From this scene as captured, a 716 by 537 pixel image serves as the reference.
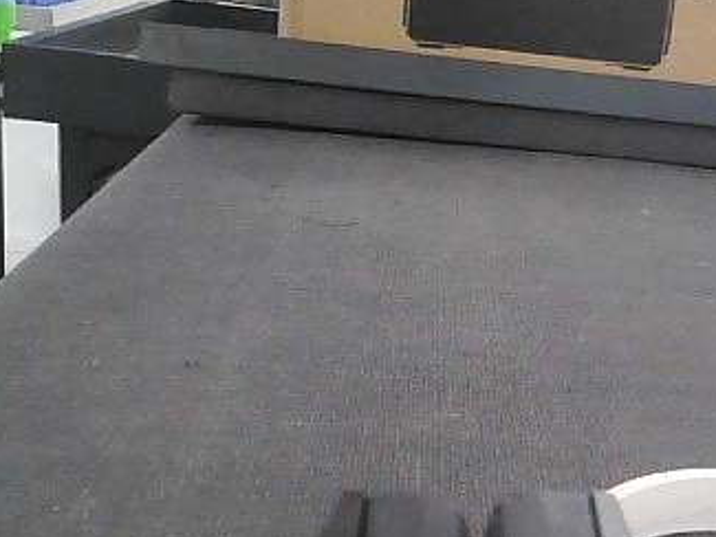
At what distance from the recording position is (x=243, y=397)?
48.9 cm

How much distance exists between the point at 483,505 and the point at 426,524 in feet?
1.064

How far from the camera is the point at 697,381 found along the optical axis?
0.532m

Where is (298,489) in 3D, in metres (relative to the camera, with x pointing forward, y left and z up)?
(0.418, 0.022, -0.084)

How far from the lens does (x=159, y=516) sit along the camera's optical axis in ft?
1.307

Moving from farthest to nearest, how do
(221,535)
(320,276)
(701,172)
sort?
(701,172) > (320,276) > (221,535)

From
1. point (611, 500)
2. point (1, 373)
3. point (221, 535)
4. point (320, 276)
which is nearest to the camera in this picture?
point (611, 500)

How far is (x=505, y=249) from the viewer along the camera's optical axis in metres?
0.704

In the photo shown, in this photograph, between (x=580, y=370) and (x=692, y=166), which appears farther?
(x=692, y=166)

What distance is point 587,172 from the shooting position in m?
0.902

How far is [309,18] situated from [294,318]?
0.453m

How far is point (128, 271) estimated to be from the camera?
62.9cm

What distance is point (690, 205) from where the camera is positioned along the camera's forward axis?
32.73 inches

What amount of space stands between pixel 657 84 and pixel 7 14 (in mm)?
850

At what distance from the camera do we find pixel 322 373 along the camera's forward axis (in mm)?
516

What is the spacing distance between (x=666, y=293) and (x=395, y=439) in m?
0.260

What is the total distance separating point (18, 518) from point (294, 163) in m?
0.511

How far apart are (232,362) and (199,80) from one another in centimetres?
49.1

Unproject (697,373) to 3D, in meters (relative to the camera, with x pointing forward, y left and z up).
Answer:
(0.540, -0.172, -0.053)

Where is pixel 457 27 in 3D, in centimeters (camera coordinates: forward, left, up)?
(95.3, -8.7, 21.3)

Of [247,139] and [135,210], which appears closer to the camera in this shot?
[135,210]

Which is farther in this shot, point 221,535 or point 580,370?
point 580,370

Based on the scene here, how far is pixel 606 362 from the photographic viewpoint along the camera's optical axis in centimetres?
54.8
